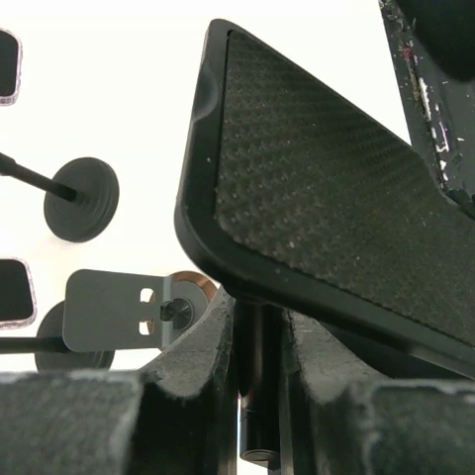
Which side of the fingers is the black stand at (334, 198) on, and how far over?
1.4 cm to the right.
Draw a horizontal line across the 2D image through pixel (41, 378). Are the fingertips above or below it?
Above.
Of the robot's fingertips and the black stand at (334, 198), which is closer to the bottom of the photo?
The robot's fingertips.
